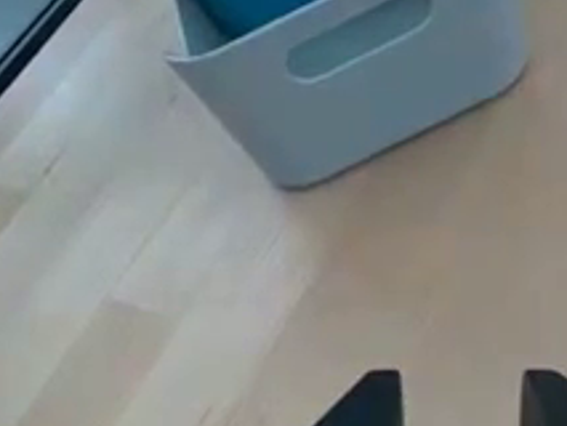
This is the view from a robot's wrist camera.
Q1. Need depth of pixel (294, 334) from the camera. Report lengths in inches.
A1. 12.5 inches.

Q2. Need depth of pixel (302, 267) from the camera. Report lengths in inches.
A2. 13.3 inches.

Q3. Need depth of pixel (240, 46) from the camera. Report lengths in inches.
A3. 12.4 inches.

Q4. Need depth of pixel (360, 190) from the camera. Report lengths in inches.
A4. 13.9 inches.

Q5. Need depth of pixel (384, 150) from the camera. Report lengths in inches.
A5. 14.2 inches.

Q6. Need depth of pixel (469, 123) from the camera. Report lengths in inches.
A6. 13.7 inches.

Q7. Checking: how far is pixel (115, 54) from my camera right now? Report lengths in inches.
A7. 20.0 inches.

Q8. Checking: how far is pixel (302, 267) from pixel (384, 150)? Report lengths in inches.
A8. 2.5 inches.

